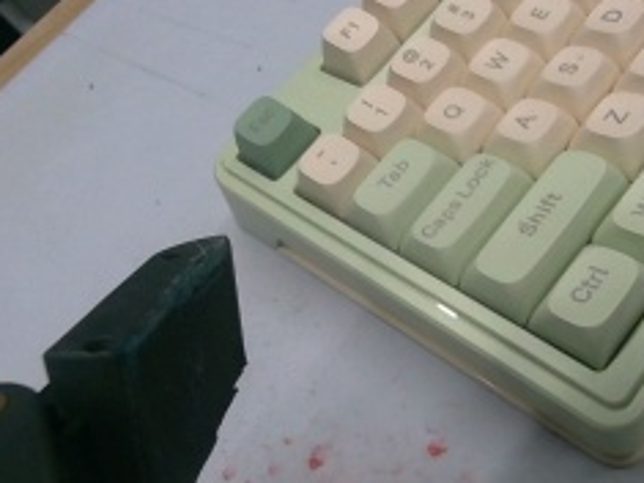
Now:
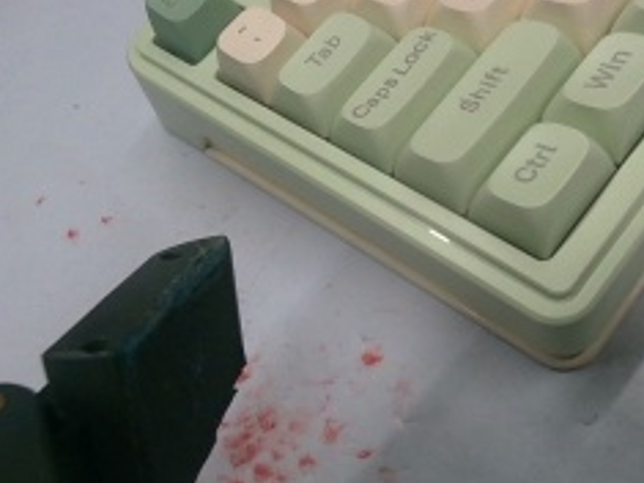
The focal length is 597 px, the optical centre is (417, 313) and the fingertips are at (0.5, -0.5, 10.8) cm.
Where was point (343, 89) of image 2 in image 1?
[412, 209]
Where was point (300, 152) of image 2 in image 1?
[370, 261]
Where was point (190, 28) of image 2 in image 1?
[273, 151]
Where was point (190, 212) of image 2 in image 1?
[264, 305]
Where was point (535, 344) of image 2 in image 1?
[592, 444]
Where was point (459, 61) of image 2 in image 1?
[516, 187]
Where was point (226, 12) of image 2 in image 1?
[305, 137]
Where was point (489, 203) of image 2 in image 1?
[547, 319]
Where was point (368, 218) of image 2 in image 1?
[435, 325]
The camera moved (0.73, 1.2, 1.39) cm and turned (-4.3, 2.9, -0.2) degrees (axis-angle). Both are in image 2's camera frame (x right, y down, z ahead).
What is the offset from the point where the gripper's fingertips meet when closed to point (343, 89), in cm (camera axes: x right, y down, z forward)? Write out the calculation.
Match in image 1: (412, 209)
Lens distortion: small
Corrected for the turn = (412, 209) rotated by (4.3, -2.9, 0.2) degrees = (382, 162)
Parallax in y = 162 - 89 = 73 px
Pixels from centre = 162 - 313 = -151 px
Depth = (focal length · move down - pixels from centre · move ahead) / parallax = (597 · 1.2 - (-151) · 1.39) / 73 = (716.4 - (-209.89)) / 73 = 926.29 / 73 = 12.7 cm
Right of the camera = (x - centre x) · depth / focal length = (343 - 417) · 12.7 / 597 = -1.6 cm
Down from the camera = (y - centre y) · depth / focal length = (89 - 313) · 12.7 / 597 = -4.8 cm
Offset = (right, down, depth) - fingertips = (-1.6, -4.8, 12.7) - (0.5, -0.5, 10.8) = (-2.1, -4.3, 1.9) cm
Would the fingertips close on that exact spot? no
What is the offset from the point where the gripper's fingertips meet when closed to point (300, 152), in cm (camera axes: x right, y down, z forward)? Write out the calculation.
Match in image 1: (370, 261)
Lens distortion: small
Corrected for the turn = (370, 261) rotated by (4.3, -2.9, 0.2) degrees = (339, 215)
Parallax in y = 215 - 152 = 63 px
Pixels from centre = 215 - 313 = -98 px
Depth = (focal length · move down - pixels from centre · move ahead) / parallax = (597 · 1.2 - (-98) · 1.39) / 63 = (716.4 - (-136.22)) / 63 = 852.62 / 63 = 13.5 cm
Right of the camera = (x - centre x) · depth / focal length = (300 - 417) · 13.5 / 597 = -2.6 cm
Down from the camera = (y - centre y) · depth / focal length = (152 - 313) · 13.5 / 597 = -3.6 cm
Offset = (right, down, depth) - fingertips = (-2.6, -3.6, 13.5) - (0.5, -0.5, 10.8) = (-3.1, -3.1, 2.7) cm
Would the fingertips close on that exact spot? no
